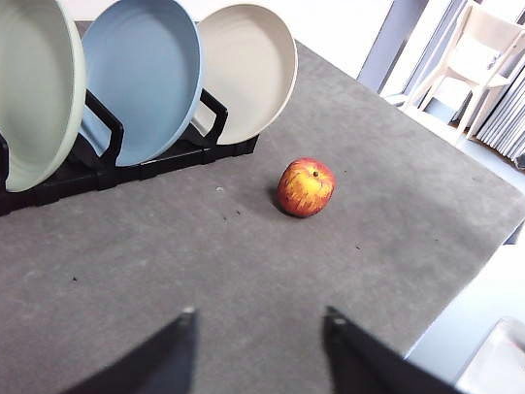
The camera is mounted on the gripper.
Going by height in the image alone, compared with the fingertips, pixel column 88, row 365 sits lower.
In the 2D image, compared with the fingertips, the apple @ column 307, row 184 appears higher.
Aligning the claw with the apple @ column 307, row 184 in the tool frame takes 57 mm to the right and 65 mm down.
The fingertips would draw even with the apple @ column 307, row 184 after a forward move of 425 mm.
